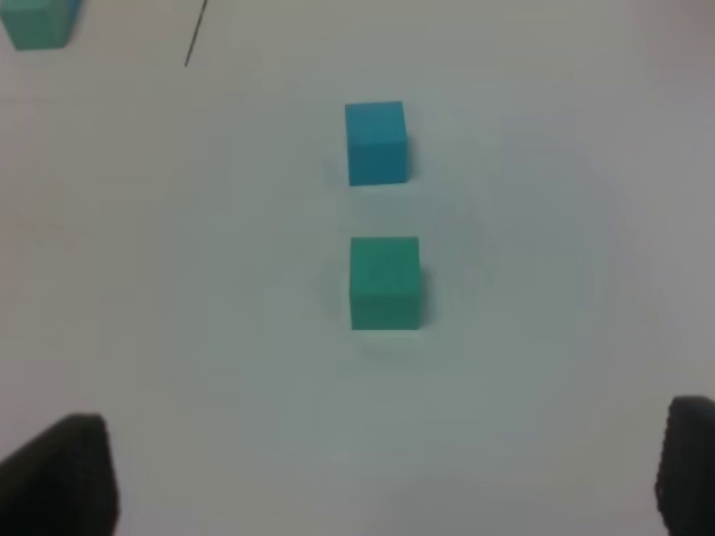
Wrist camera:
Taking 20 centimetres as the threshold, is the sky-blue matte cube at 377,145 beyond it from the camera? Write 1 for yes and 0 for no.
1

From the camera, how far is pixel 301,478, in centimetres?
approximately 35.7 centimetres

Which object lies further away from the lens, pixel 533,201 or pixel 204,363?
pixel 533,201

How far back from the lens is pixel 126,314, in centimetres?
approximately 42.1 centimetres

Find the depth of the teal-green matte cube at 386,283. In centimetres, please.
approximately 38.9 centimetres

Determine whether pixel 395,268 or pixel 542,518 is closer to the camera.
pixel 542,518

Camera-to-pixel 396,171 range, in centimetres?
approximately 47.7 centimetres

Using depth, how far is pixel 396,171 from the teal-green matte cube at 386,283, in centimetres?
approximately 11.6 centimetres

